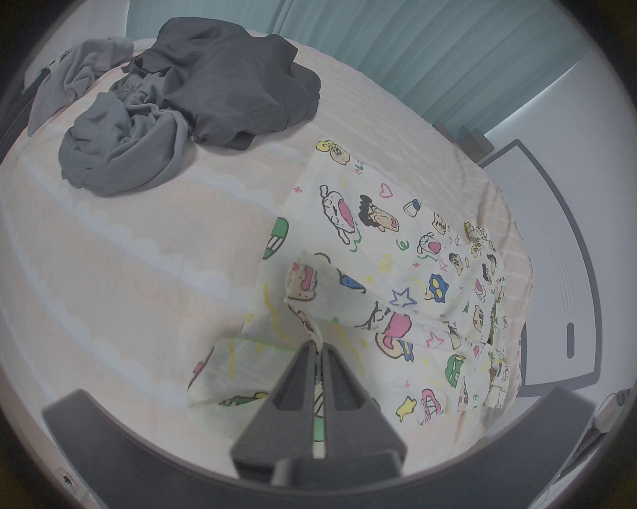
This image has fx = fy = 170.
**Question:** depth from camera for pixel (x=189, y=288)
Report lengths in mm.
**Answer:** about 96 mm

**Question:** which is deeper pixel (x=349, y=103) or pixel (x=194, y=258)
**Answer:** pixel (x=349, y=103)

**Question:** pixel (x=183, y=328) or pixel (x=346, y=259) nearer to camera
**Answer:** pixel (x=183, y=328)

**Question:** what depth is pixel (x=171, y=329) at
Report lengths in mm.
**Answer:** about 82 mm

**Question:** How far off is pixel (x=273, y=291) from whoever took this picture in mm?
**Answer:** about 113 mm

